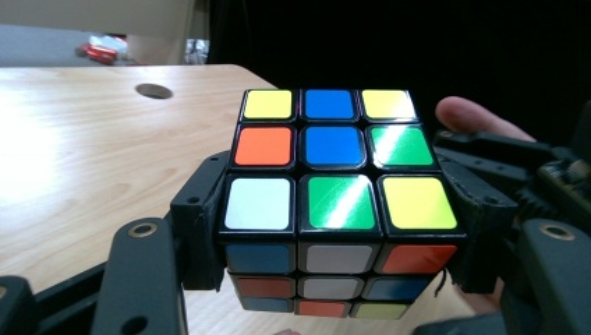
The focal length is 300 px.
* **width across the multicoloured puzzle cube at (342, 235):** 61 mm.
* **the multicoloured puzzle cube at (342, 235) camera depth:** 75 mm.
